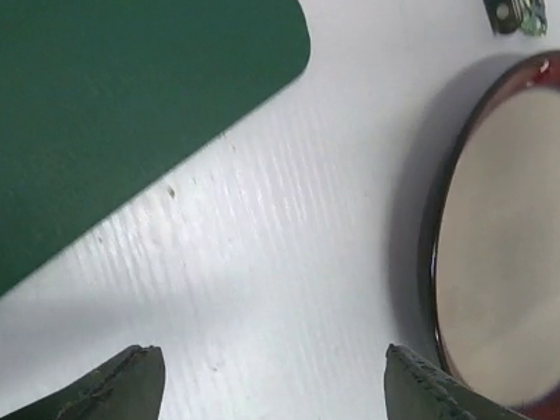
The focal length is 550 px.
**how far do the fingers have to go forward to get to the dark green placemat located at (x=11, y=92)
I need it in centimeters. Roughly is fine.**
That'd be 5 cm.

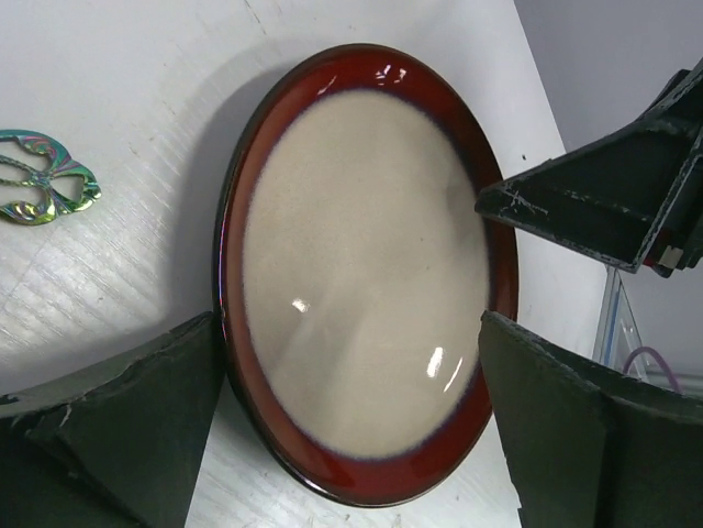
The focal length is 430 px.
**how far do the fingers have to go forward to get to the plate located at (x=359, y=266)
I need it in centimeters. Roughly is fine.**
That'd be 5 cm.

